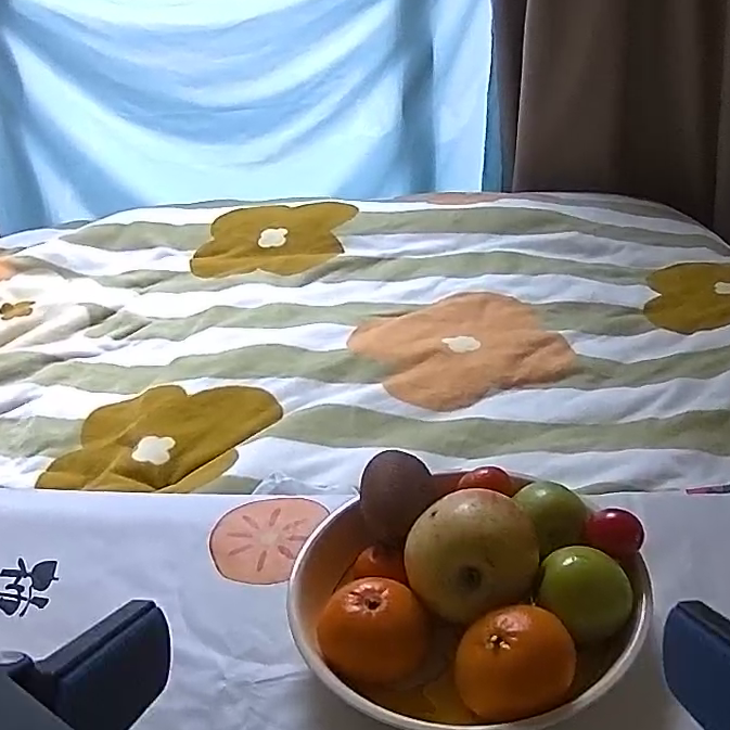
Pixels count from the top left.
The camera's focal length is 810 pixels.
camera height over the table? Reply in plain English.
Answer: The camera is at 370 mm.
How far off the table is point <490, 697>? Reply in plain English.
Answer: Its height is 39 mm.
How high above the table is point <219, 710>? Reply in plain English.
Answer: Its height is 0 mm.
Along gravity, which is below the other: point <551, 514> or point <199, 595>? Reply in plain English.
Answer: Point <199, 595> is lower.
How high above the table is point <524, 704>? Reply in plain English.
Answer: It's 38 mm up.
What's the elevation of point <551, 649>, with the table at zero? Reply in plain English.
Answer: It's 53 mm up.
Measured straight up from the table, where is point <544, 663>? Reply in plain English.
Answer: It's 51 mm up.
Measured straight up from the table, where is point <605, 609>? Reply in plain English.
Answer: Its height is 44 mm.
